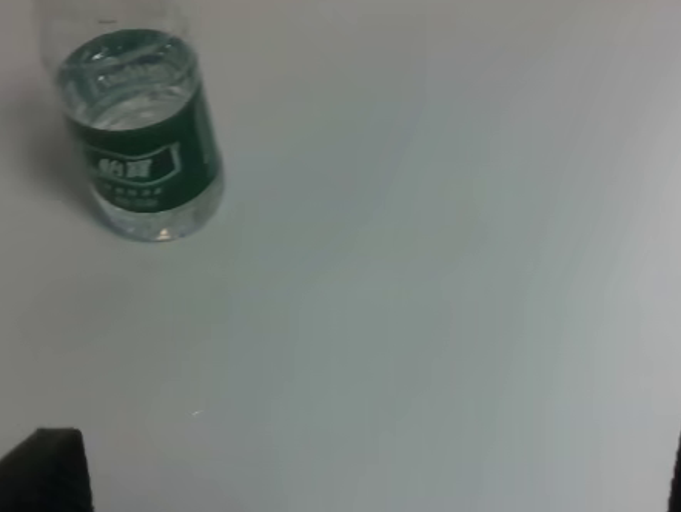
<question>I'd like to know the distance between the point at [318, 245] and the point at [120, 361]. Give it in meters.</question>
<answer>0.101</answer>
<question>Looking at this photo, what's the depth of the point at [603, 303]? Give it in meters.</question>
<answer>0.411</answer>
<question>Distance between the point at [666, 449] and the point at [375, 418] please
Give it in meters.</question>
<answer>0.115</answer>
